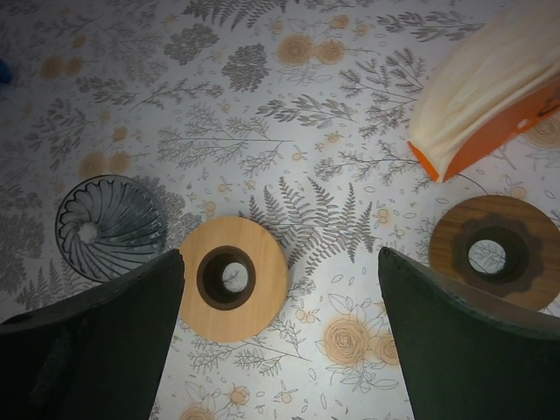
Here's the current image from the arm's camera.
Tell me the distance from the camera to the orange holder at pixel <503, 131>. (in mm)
285

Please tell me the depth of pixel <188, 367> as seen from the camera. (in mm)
349

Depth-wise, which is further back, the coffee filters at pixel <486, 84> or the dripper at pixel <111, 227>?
dripper

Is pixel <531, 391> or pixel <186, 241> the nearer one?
pixel <531, 391>

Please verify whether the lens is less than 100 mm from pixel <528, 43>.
No.

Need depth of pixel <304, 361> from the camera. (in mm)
321

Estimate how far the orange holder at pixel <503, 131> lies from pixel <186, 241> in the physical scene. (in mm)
305

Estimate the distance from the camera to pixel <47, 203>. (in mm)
439

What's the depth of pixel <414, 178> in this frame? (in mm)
327

